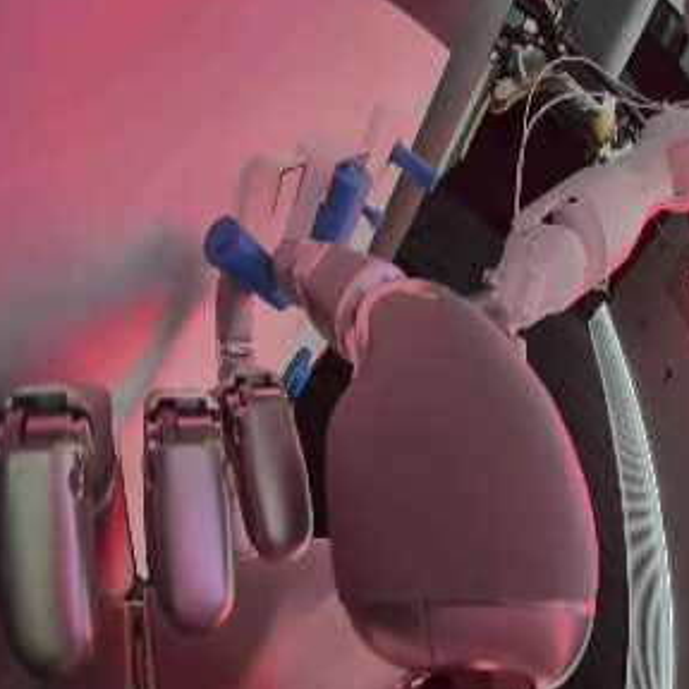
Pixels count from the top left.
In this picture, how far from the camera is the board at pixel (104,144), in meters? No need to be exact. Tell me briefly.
About 0.06 m from the camera.
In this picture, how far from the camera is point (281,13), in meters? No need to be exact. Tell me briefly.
About 0.09 m from the camera.
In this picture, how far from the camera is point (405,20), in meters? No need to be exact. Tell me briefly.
About 0.16 m from the camera.
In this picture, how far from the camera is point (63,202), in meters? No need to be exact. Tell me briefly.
About 0.06 m from the camera.
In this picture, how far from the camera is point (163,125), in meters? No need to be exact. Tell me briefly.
About 0.07 m from the camera.
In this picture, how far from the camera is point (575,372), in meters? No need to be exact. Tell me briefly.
About 1.80 m from the camera.
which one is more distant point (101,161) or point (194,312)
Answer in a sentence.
Point (194,312) sits farther back.
